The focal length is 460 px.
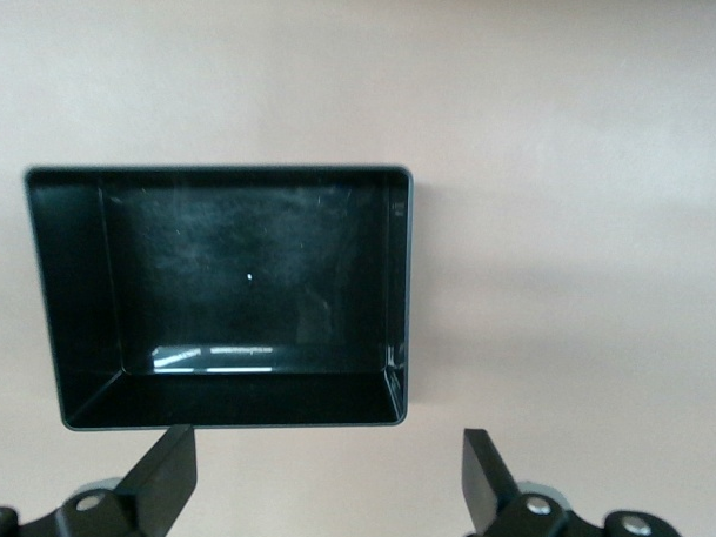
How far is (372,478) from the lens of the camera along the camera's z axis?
54.5 centimetres

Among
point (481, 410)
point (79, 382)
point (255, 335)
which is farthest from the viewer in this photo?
point (481, 410)

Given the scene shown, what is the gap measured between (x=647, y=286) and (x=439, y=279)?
0.788ft

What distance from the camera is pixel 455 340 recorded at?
515 millimetres

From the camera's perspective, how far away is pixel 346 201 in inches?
18.48

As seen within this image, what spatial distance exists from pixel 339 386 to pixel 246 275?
6.01 inches

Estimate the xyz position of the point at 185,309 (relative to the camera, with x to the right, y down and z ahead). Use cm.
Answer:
(-18.5, 4.4, 48.8)

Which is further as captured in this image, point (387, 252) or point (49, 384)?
point (49, 384)

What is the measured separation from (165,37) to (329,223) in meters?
0.243

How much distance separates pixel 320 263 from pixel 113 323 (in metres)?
0.227

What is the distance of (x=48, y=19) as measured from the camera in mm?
442

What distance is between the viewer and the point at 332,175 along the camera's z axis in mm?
453

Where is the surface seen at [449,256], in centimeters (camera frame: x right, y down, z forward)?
(10.0, -1.3, 49.7)

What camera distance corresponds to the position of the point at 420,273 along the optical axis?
0.500 metres

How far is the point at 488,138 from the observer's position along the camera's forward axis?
47.4 centimetres

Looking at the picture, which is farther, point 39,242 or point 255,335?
point 255,335

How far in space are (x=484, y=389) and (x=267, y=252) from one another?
0.295 meters

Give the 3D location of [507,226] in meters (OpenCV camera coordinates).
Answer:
(0.162, -0.046, 0.492)

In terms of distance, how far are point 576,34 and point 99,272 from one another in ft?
1.767

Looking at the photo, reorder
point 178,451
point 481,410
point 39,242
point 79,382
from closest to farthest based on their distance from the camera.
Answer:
point 178,451
point 39,242
point 79,382
point 481,410

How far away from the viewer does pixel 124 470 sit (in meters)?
0.534

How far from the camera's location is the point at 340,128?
0.469 meters

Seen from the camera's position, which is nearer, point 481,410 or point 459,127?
point 459,127
